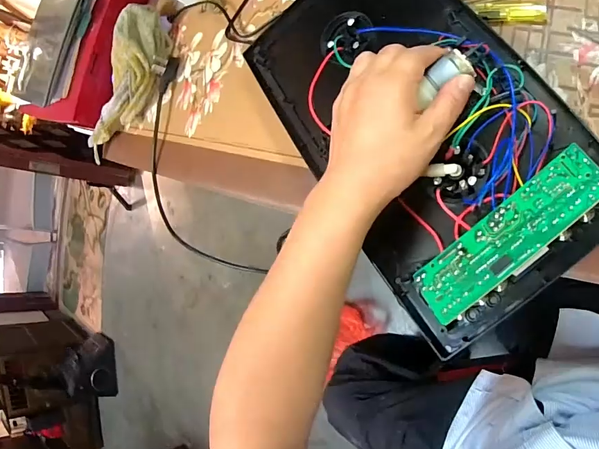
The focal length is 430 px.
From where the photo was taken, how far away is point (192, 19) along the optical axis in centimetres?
54.2

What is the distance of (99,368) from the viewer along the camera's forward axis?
73.91 inches

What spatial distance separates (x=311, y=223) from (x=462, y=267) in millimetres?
110

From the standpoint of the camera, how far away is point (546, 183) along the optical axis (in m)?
0.252

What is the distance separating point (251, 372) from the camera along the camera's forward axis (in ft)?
0.895

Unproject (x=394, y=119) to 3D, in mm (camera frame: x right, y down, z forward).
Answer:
(60, -68, 268)

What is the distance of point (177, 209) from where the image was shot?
1614 millimetres

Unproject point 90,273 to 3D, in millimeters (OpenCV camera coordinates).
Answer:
(-1116, 263, 2039)

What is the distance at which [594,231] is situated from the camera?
25.2cm

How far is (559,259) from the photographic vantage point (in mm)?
266

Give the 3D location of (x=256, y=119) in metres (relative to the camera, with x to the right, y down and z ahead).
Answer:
(-0.050, -0.112, 0.460)

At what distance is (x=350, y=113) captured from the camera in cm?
28.8

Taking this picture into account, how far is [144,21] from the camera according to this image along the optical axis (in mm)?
535
